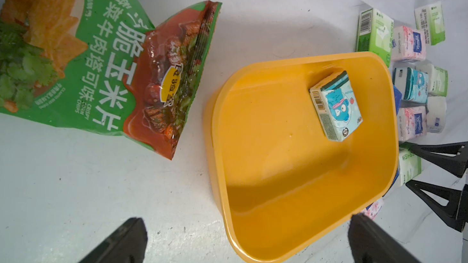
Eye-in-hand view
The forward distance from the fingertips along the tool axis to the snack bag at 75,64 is 0.070 metres.
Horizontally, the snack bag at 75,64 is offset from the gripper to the left.
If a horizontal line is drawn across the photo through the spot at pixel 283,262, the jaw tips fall above it.
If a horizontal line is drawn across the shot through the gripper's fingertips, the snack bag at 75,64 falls above it.
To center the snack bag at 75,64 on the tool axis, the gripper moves 0.105 metres left and 0.047 metres up.
